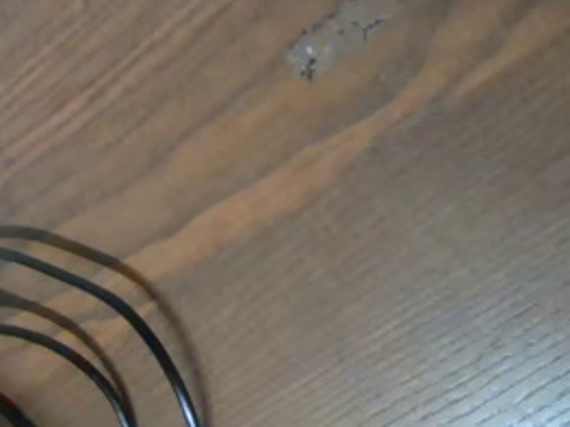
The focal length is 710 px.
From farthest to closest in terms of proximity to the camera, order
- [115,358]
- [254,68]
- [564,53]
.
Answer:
[115,358] → [254,68] → [564,53]

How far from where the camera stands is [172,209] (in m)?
0.292

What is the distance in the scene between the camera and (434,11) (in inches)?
9.65

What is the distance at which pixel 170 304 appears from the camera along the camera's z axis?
0.296 metres

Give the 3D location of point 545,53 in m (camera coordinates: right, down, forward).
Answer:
(0.088, -0.055, 0.231)

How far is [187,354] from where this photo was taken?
0.295 metres

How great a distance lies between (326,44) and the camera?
0.262 m

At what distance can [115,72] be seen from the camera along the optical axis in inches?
11.73

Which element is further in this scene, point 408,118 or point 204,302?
point 204,302

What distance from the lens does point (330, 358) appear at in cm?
27.0

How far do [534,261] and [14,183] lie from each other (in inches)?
8.54

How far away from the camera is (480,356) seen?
0.246 meters

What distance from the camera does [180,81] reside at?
28.7 centimetres

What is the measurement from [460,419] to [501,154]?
0.099m

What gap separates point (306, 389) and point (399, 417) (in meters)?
0.038

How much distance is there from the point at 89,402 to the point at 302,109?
0.155m

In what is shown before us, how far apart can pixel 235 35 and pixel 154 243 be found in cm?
8.8

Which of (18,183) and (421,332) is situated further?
(18,183)

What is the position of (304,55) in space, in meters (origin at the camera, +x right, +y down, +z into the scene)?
(0.008, -0.058, 0.265)

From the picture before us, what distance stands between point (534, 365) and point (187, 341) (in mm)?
138

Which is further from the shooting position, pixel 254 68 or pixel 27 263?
pixel 27 263

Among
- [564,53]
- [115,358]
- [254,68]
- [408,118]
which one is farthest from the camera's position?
[115,358]

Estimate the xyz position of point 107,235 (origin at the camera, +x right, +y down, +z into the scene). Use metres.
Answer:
(-0.070, 0.009, 0.305)
